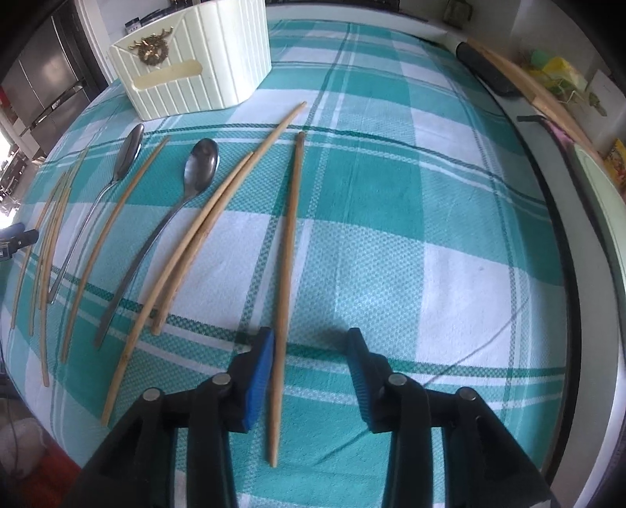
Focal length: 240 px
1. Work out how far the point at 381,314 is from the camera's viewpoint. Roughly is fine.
About 0.13 metres from the camera.
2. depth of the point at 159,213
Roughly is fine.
0.15 metres.
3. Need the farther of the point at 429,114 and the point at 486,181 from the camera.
The more distant is the point at 429,114.
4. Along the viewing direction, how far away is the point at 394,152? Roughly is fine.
I'd estimate 0.17 metres.
